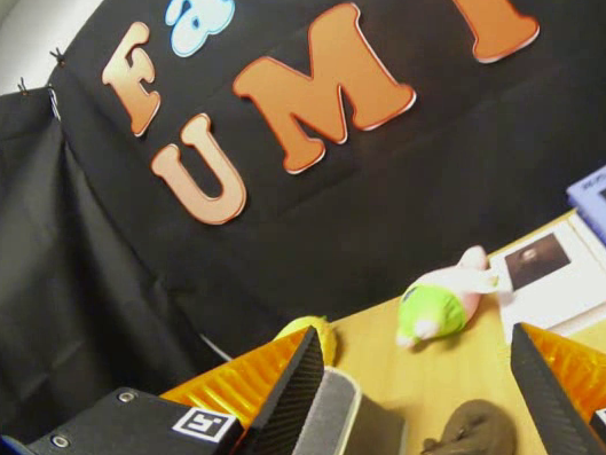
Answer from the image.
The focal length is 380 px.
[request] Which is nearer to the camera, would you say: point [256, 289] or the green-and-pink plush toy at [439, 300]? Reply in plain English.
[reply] Between point [256, 289] and the green-and-pink plush toy at [439, 300], the lens is nearest to the green-and-pink plush toy at [439, 300].
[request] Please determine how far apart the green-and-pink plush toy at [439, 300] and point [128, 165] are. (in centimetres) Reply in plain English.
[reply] Measured point to point, the green-and-pink plush toy at [439, 300] and point [128, 165] are 104.8 centimetres apart.
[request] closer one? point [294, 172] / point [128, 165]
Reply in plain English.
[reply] Checking point [294, 172] against point [128, 165], the one with less depth is point [294, 172].
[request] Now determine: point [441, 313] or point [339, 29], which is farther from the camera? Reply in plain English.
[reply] Checking point [441, 313] against point [339, 29], the farther from the camera turns out to be point [339, 29].
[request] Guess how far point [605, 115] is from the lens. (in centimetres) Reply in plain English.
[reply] The image puts point [605, 115] at a depth of 55.1 centimetres.
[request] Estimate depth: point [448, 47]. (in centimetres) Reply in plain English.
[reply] The depth of point [448, 47] is 63.5 centimetres.
